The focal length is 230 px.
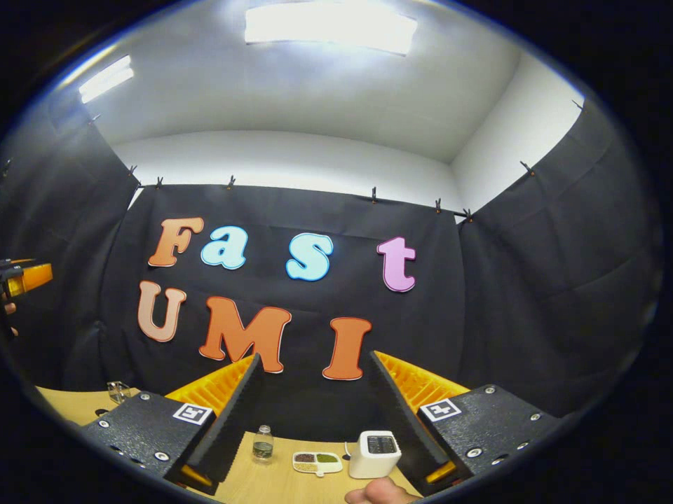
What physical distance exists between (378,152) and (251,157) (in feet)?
4.601

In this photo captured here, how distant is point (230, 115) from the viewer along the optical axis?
1.921 m

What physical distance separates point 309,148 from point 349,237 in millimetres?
1649

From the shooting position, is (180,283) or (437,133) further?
(437,133)

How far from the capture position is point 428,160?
2.414 m

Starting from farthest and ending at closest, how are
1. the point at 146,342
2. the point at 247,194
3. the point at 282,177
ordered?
the point at 282,177
the point at 247,194
the point at 146,342

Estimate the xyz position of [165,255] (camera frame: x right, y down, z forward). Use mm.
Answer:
(-823, 16, 861)

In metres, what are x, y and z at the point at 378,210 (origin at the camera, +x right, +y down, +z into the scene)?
(0.235, -0.258, 1.196)

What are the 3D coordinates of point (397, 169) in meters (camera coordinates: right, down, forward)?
(0.674, -1.016, 2.230)

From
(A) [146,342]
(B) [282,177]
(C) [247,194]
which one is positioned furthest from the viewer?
(B) [282,177]

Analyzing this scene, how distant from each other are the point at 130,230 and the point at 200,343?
84.1 centimetres

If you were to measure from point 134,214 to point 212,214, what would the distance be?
0.560 meters

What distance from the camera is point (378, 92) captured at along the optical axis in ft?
5.537

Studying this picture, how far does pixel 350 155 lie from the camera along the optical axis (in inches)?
87.48

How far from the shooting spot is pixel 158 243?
2.916ft

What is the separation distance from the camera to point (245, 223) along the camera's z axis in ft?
3.341

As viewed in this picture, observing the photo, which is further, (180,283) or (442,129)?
(442,129)

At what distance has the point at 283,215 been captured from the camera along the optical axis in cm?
106.6

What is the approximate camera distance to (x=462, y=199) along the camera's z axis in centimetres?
209.6

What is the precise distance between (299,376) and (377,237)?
799 millimetres

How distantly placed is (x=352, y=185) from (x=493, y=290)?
62.99 inches

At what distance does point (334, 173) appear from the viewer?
2.052 meters
